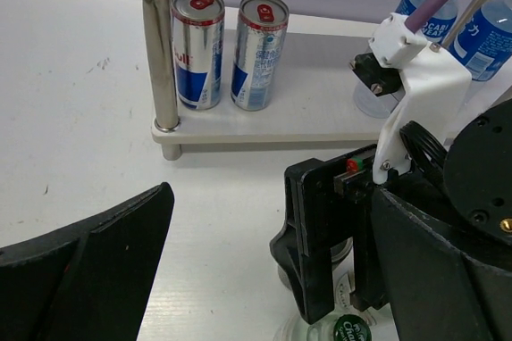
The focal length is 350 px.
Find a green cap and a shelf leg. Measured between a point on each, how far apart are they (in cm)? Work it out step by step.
Green cap: at (354, 335), depth ≈ 22.9 cm
Shelf leg: at (161, 36), depth ≈ 30.4 cm
Offset in the image plane ≈ 27.0 cm
Depth offset = 30.4 - 22.9 = 7.5 cm
Straight-line distance = sqrt(offset in the image plane^2 + depth offset^2) = sqrt(27.0^2 + 7.5^2) = 28.0 cm
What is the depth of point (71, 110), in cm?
47.2
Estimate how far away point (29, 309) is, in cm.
6.9
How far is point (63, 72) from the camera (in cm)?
50.3
